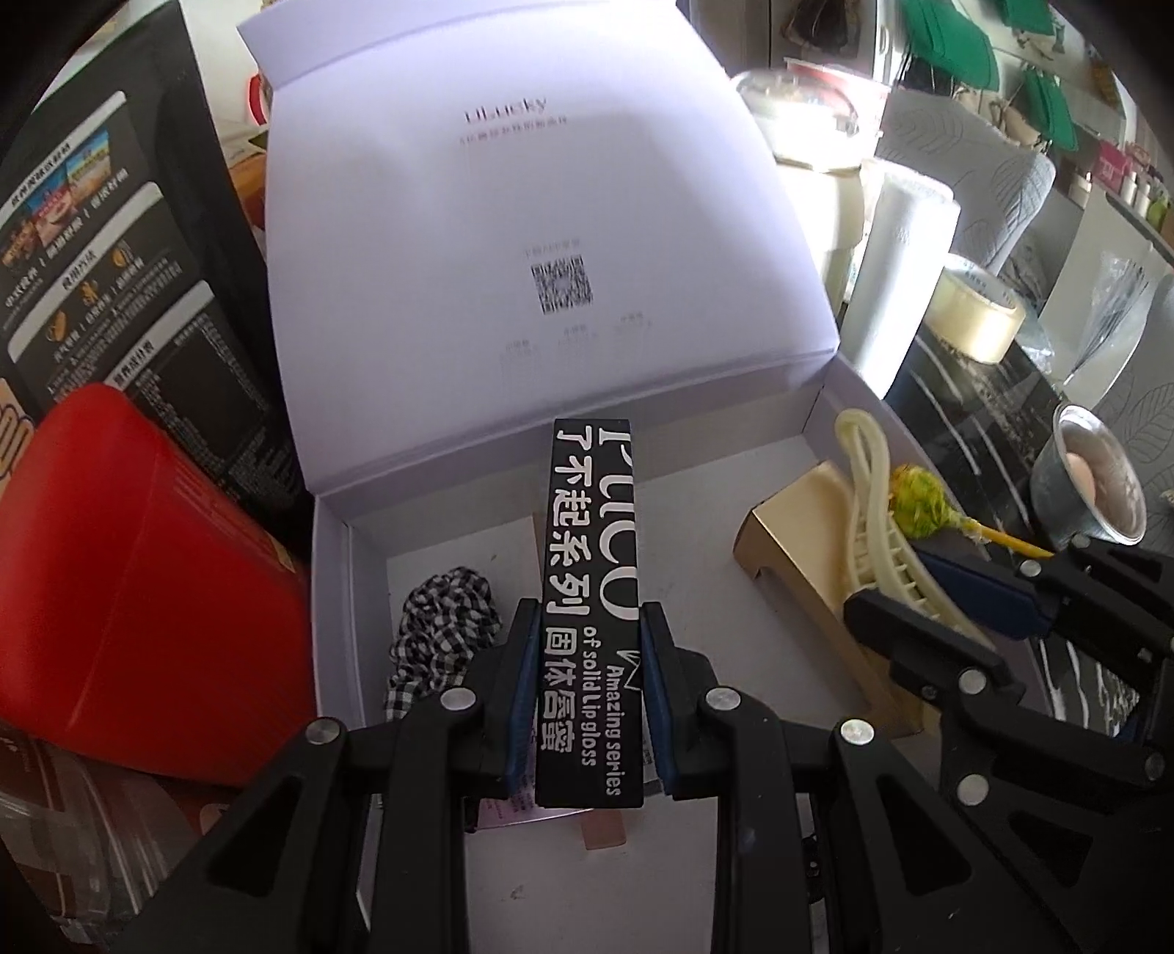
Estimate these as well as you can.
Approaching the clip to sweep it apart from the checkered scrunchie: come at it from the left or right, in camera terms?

Left.

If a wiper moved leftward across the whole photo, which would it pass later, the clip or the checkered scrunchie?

The checkered scrunchie.

